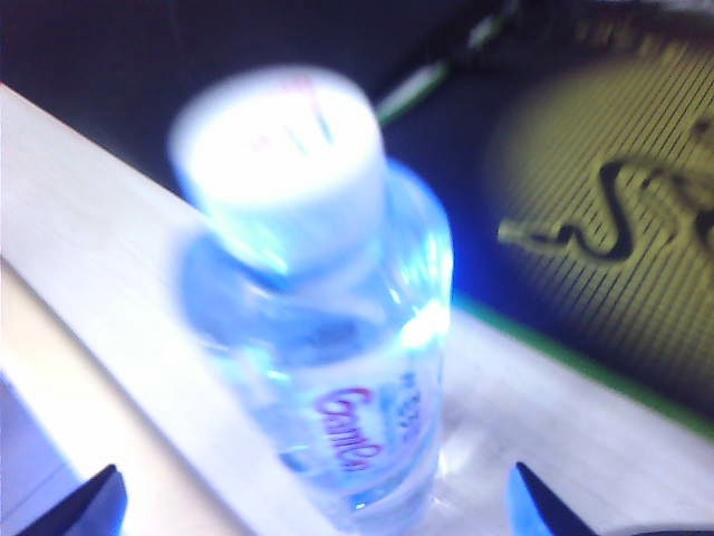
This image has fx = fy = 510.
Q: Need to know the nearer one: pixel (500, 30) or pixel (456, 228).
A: pixel (456, 228)
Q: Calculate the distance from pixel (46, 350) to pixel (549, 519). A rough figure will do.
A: approximately 11 inches
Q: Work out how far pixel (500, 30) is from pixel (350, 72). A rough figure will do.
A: approximately 4 inches
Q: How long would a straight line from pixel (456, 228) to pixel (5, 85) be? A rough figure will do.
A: approximately 10 inches
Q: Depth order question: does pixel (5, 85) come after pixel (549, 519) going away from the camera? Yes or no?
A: yes
